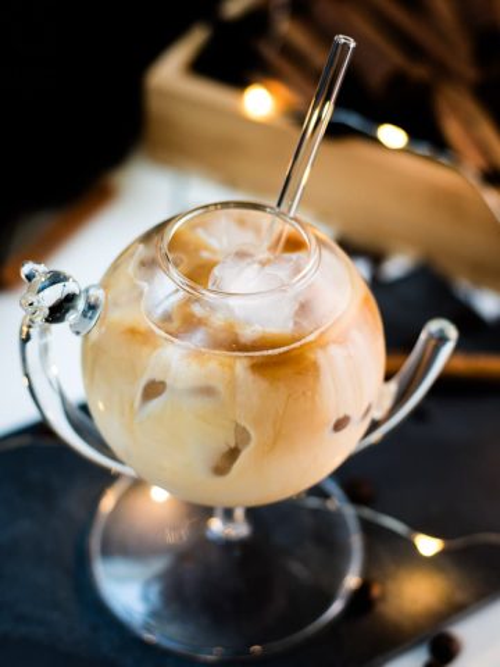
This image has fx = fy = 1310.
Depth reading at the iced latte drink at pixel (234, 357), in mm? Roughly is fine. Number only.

339

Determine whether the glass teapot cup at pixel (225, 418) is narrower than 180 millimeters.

yes

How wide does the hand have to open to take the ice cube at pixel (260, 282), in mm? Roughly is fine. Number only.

24

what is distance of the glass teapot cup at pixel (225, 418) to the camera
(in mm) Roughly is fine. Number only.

343

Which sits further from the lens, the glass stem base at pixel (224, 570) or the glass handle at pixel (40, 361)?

glass stem base

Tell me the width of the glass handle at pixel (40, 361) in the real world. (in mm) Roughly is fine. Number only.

24

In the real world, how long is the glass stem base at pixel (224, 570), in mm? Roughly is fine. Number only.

92

